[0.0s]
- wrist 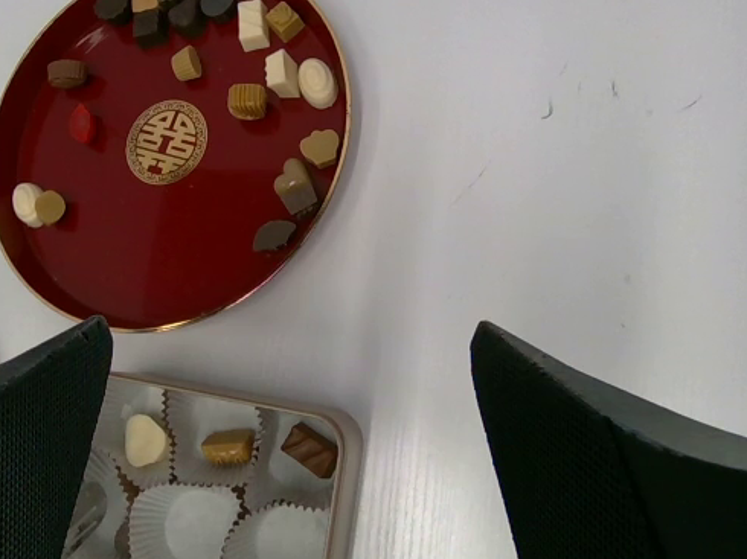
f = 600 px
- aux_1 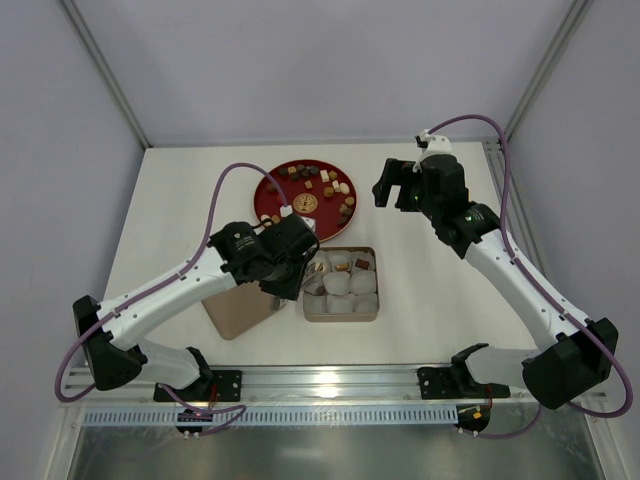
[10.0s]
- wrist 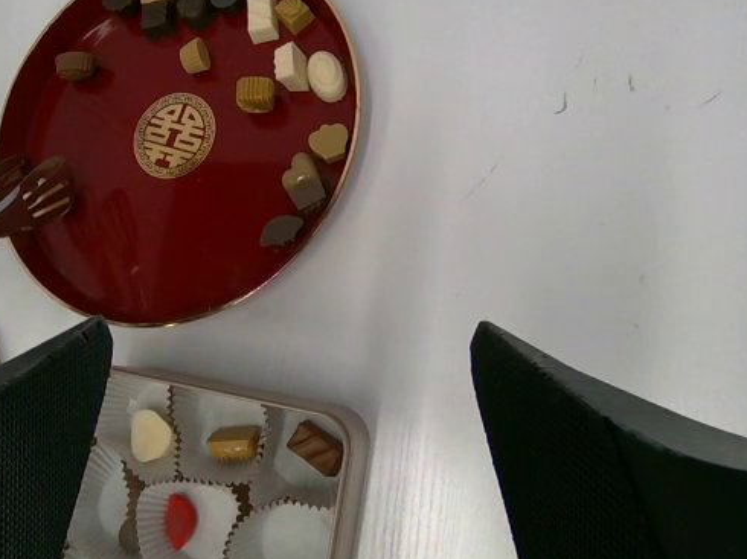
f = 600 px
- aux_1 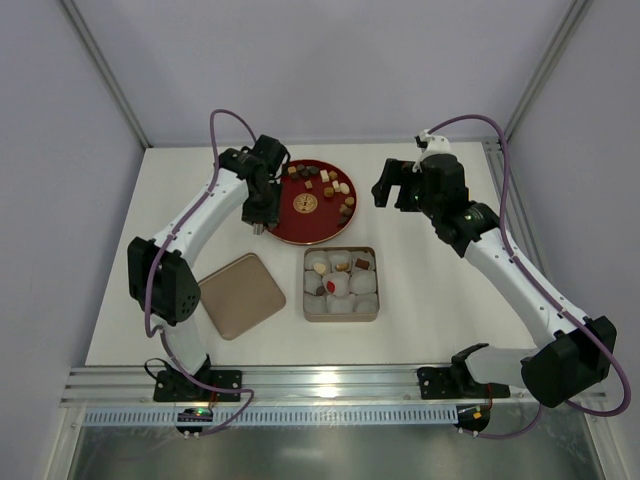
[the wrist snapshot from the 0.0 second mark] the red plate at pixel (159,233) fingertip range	31.8 centimetres
